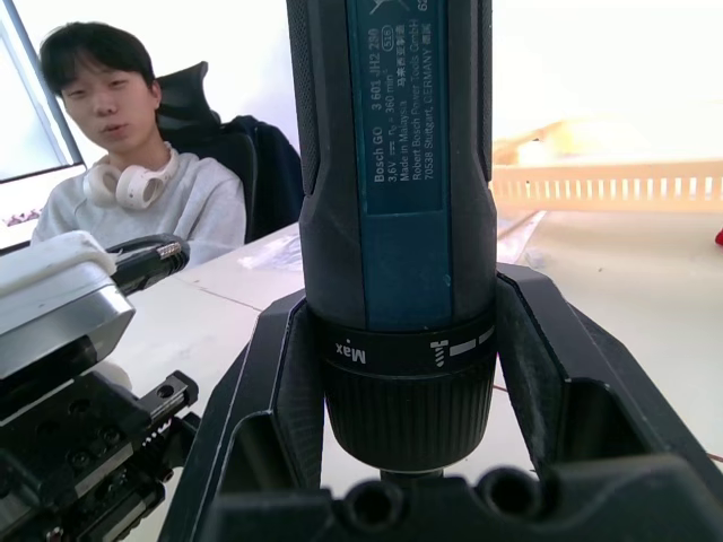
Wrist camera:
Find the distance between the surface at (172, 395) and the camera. Roughly 0.154 m from the viewpoint.
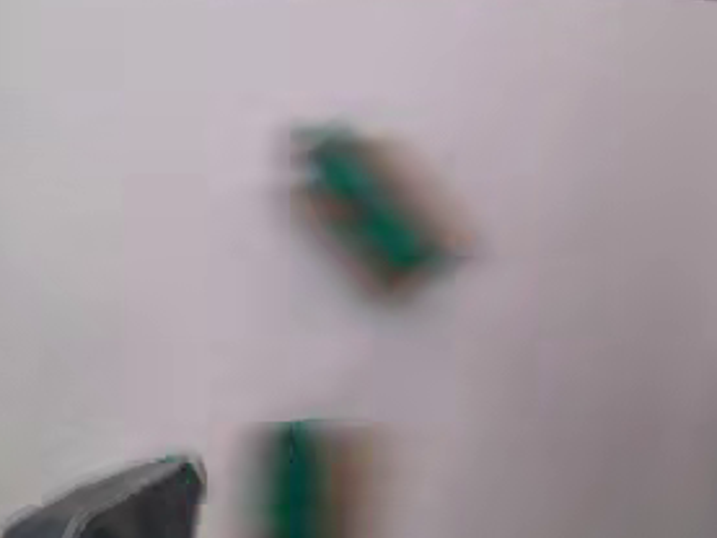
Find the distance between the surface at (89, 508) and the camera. Roughly 0.080 m from the viewpoint.
